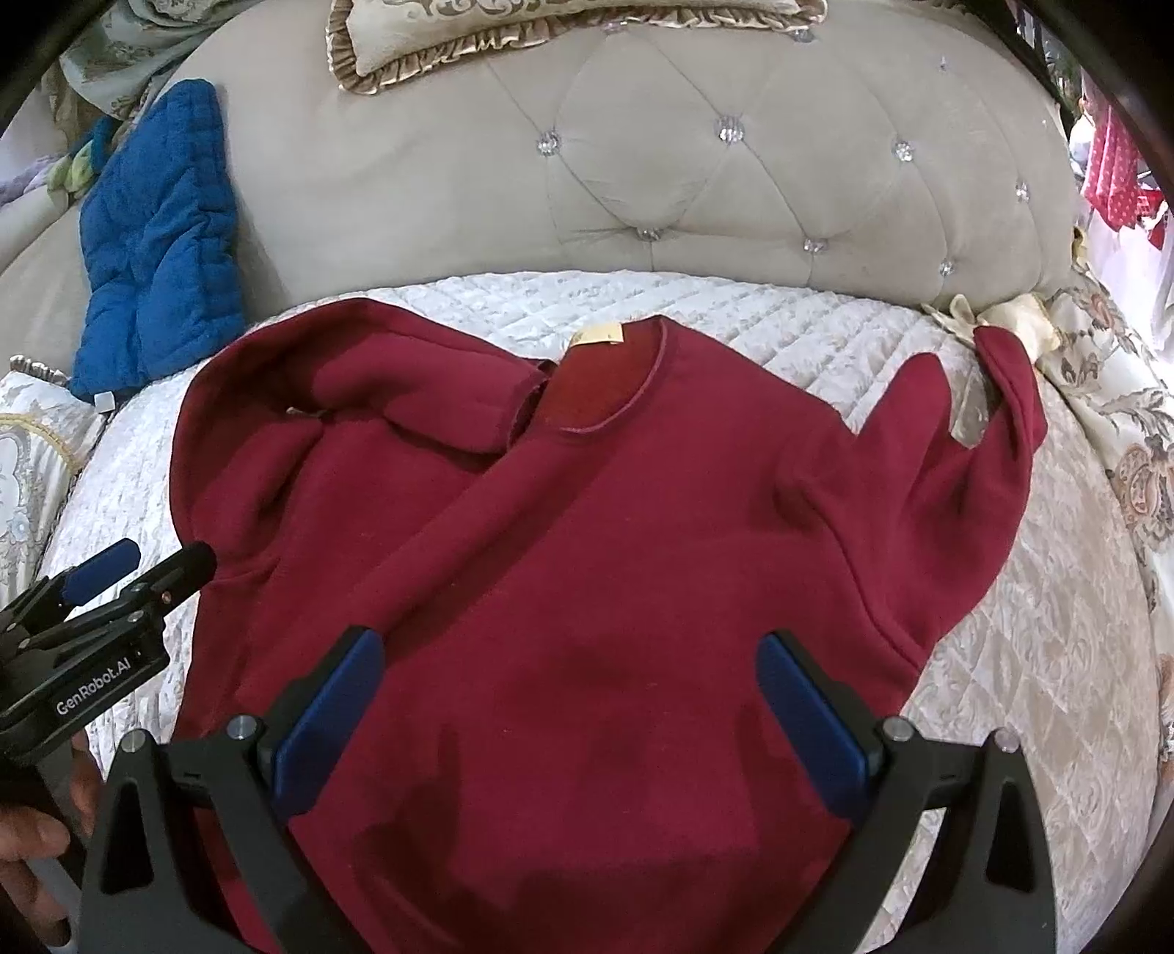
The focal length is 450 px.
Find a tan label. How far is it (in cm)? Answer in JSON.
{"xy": [609, 332], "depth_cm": 23.6}
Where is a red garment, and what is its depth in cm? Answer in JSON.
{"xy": [572, 555], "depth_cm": 17.9}
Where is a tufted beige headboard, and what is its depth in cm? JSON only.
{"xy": [706, 137], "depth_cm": 26.2}
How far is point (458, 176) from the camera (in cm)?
33.8
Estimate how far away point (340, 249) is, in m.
0.424
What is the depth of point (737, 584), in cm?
15.0
